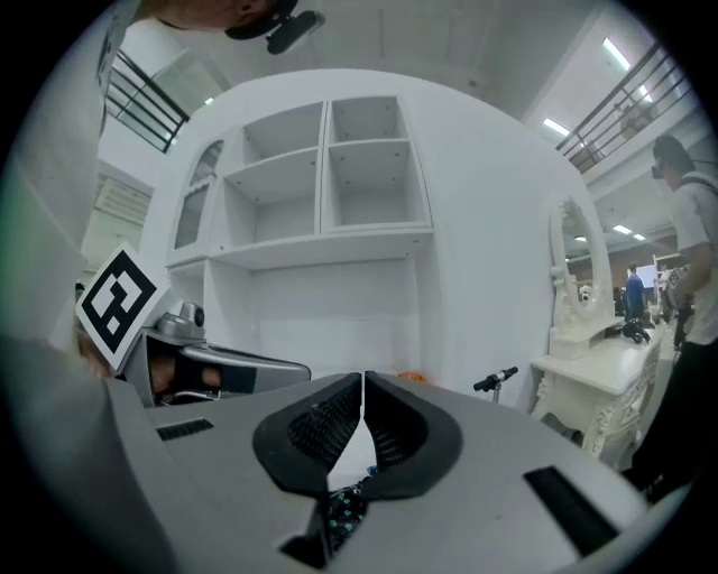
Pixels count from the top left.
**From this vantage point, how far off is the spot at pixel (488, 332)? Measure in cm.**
60 cm.

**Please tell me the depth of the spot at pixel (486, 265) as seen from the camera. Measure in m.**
0.61 m.

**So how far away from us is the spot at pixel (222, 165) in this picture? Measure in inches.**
18 in.

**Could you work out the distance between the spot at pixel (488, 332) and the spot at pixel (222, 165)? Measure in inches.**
50 in.

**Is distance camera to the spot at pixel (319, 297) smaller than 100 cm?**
Yes.

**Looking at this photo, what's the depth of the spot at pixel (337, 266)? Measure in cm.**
66 cm.

